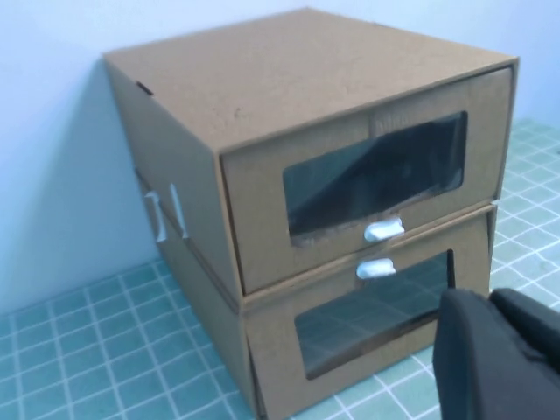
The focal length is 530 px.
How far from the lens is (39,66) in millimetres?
616

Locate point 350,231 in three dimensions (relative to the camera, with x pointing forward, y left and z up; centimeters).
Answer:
(45.8, -6.4, -1.4)

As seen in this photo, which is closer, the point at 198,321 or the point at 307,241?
the point at 307,241

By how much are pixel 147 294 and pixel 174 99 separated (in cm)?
33.2

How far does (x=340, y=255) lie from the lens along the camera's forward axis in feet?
1.527

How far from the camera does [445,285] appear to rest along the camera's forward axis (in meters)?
0.551

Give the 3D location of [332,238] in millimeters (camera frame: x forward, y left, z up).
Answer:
(452, -47, -20)

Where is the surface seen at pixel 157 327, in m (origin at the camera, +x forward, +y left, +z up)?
(0.653, 0.145, -0.138)

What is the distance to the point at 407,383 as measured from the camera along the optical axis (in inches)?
20.88

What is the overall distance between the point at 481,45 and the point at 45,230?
0.738 meters

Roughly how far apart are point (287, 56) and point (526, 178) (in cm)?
49.6

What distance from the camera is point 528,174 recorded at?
0.852m

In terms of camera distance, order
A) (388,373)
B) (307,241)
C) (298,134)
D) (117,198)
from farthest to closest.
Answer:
(117,198) → (388,373) → (307,241) → (298,134)

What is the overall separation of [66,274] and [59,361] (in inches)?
5.76

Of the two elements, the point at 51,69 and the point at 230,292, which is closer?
the point at 230,292

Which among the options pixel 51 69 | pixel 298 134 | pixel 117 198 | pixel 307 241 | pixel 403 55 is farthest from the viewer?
pixel 117 198

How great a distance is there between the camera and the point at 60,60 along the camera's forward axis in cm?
62.3

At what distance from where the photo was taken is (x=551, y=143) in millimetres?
933

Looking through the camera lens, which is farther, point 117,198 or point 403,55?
point 117,198

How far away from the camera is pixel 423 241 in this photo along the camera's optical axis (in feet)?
1.657

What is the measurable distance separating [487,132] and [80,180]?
0.491m

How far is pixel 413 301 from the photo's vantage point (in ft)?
1.770

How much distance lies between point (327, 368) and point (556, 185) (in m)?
0.519
